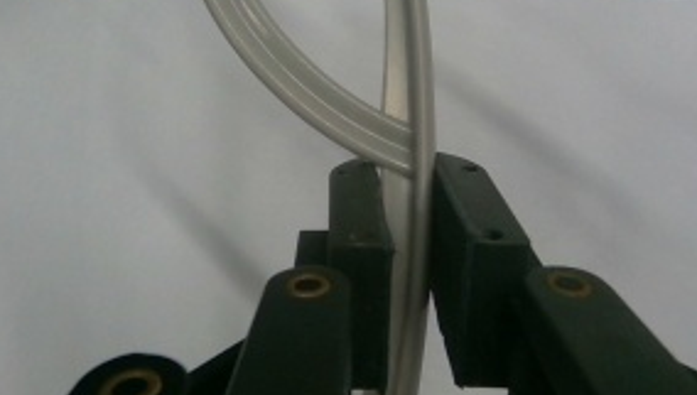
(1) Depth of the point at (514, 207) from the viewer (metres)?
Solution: That's 0.209 m.
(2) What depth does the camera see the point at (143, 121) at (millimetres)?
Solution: Somewhere near 239 mm.
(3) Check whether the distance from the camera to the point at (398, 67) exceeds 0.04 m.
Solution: yes
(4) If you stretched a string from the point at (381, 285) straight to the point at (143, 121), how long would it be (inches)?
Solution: Roughly 7.8 in in a straight line.
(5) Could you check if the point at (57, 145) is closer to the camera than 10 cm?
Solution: no
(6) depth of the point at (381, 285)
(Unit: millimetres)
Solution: It's about 73 mm away.
